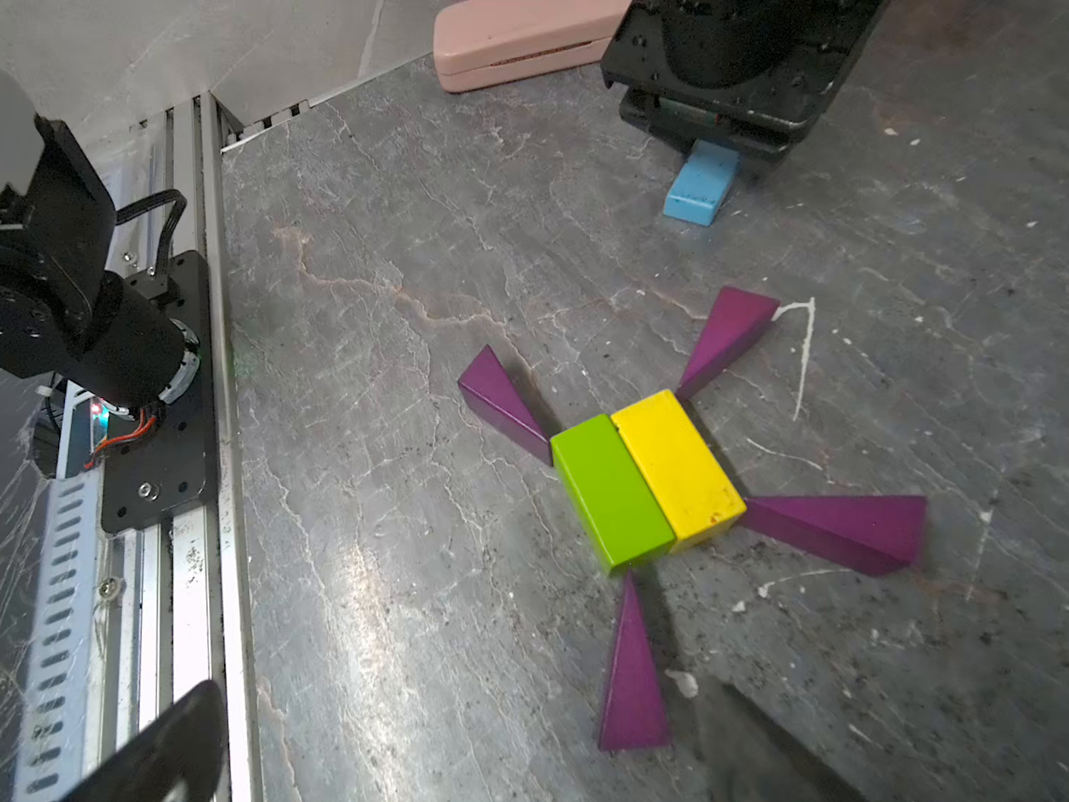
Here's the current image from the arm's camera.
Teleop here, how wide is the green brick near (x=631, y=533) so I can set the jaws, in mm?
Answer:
30 mm.
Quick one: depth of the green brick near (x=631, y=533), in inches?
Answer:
8 in.
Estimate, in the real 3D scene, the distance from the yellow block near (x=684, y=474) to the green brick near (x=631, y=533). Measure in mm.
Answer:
33 mm.
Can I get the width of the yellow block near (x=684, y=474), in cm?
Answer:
3 cm.
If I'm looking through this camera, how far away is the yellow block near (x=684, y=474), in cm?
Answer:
20 cm.
